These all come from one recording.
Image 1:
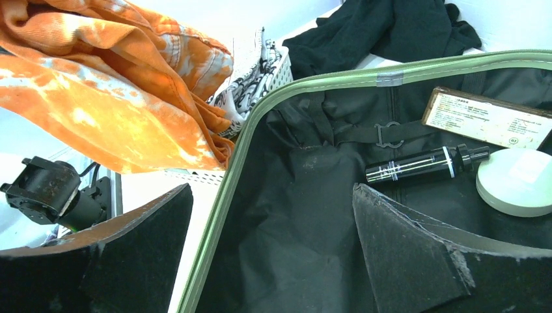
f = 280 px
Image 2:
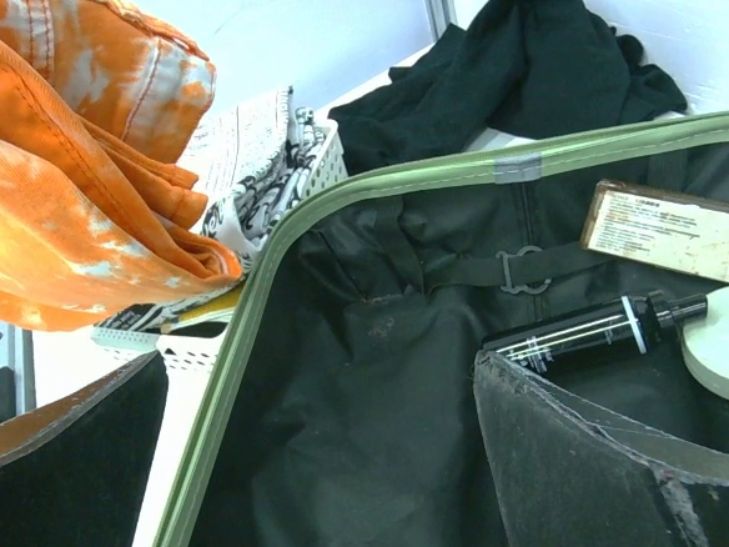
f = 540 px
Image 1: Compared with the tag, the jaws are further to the left in the image.
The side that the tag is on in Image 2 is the right.
